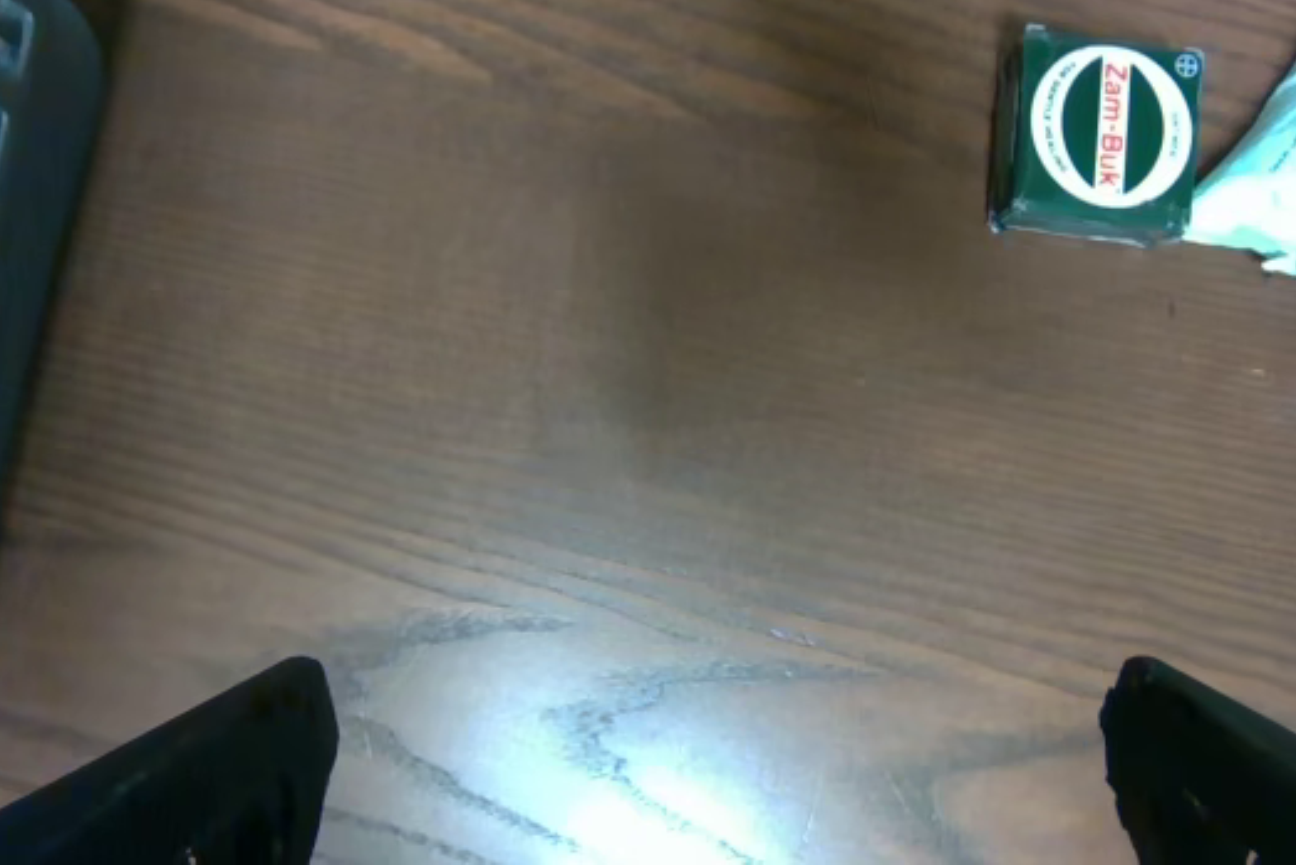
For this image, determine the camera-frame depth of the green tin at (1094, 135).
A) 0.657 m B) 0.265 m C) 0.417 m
B
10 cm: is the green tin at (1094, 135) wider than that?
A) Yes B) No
B
